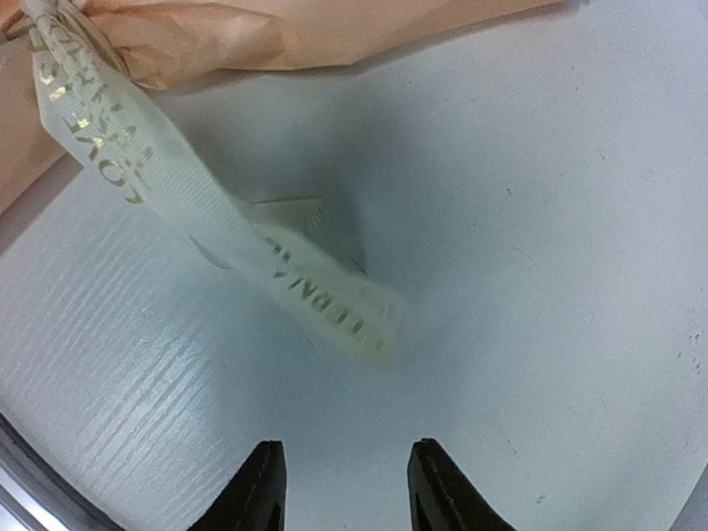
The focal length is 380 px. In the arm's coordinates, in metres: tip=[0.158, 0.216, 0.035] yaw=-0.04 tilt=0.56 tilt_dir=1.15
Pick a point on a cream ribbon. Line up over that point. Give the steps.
Cream ribbon: at (104, 121)
Going straight down, the gripper lands at: (325, 409)
Error right in the picture ≈ -0.067 m
Error up in the picture ≈ 0.087 m
Picture right, in the arm's axes = (cos(yaw), sin(yaw)) = (cos(-0.04), sin(-0.04)) = (0.999, -0.040)
Picture up, in the arm's axes = (-sin(yaw), cos(yaw)) = (0.040, 0.999)
Move = error right · picture right + error up · picture up = -0.067 · (0.999, -0.040) + 0.087 · (0.040, 0.999) = (-0.063, 0.090) m
Target = tip + move = (0.158, 0.216) + (-0.063, 0.090) = (0.095, 0.306) m
Length of the move = √((-0.063)² + 0.090²) = 0.110 m
Lined up before the move (within 0.02 m)? 0.110 ≥ 0.02, so no
